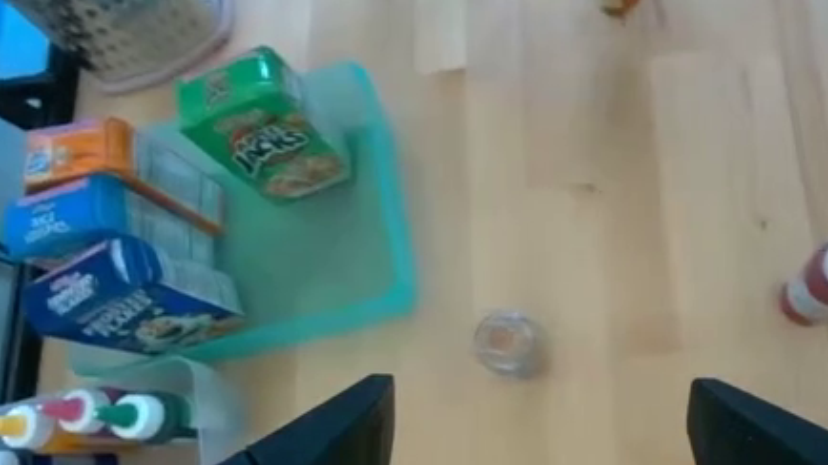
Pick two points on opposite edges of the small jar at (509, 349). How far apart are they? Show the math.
Real size ≈ 4.1 cm
Edge pixels: (509, 311), (509, 376)
Size in pixels = 376 − 311 = 65 px
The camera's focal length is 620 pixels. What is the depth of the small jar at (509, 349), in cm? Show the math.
Depth = focal length × real size / size in pixels = 620 × 4.1 / 65 = 39.1 cm
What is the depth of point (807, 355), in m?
0.40
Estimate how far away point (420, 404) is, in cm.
44.4
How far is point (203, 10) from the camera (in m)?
0.54
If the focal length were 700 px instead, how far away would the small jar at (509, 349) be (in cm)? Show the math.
Depth = focal length × real size / size in pixels = 700 × 4.1 / 65 = 44.2 cm
